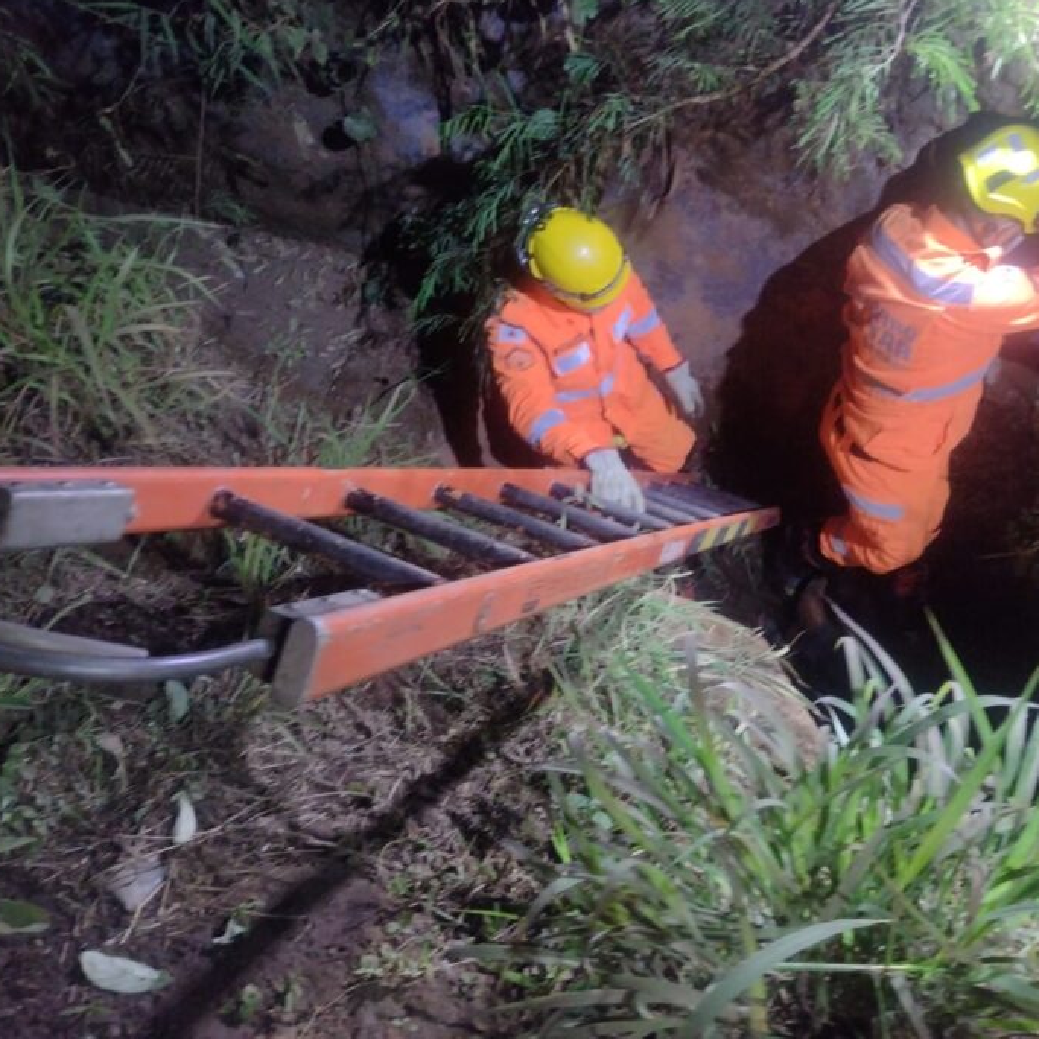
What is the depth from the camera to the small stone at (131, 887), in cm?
166.2
